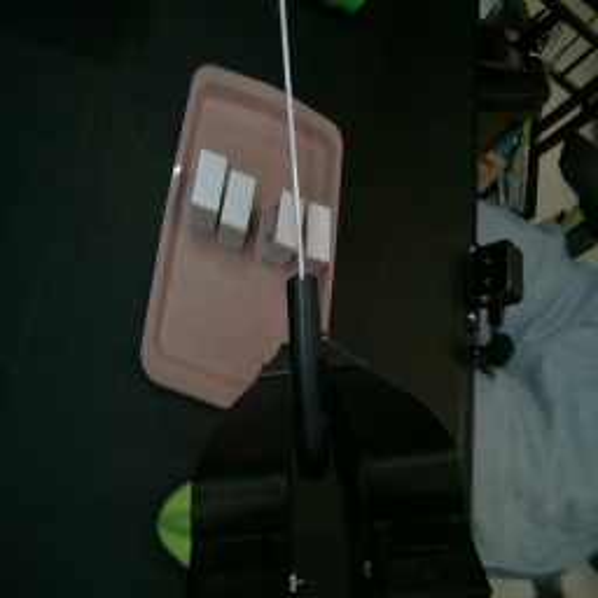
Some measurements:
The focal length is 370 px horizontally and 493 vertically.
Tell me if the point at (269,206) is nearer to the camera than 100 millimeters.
no
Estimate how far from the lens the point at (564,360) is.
403 millimeters
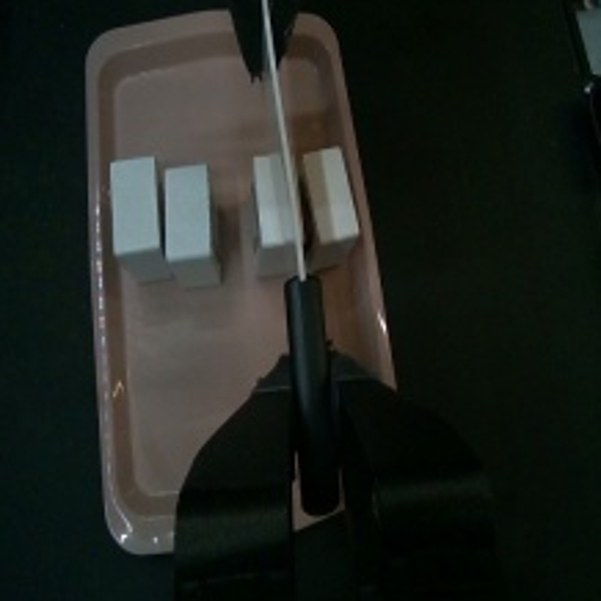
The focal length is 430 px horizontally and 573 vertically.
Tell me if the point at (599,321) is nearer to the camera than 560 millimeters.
yes
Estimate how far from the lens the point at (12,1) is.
246 millimeters
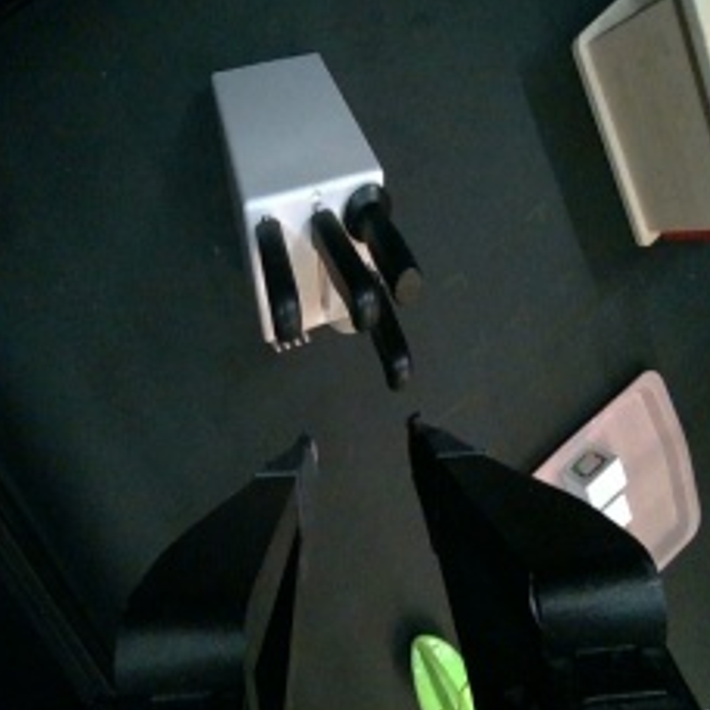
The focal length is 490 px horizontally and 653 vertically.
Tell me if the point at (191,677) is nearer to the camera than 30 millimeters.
no
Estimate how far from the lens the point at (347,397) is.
375 millimeters
